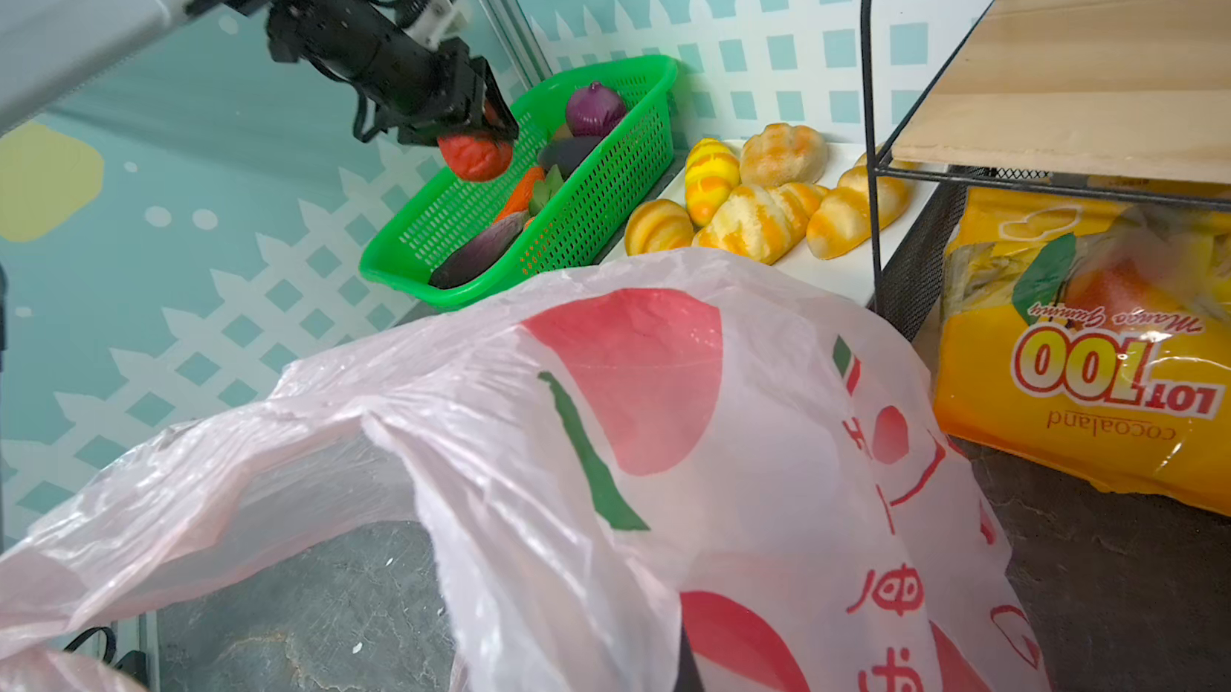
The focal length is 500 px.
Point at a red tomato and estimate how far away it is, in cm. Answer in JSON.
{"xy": [479, 159], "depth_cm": 49.6}
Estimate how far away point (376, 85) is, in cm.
40.7
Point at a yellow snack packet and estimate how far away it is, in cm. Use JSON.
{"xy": [1137, 326], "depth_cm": 20.8}
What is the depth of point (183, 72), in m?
0.512
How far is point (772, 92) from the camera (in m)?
0.519
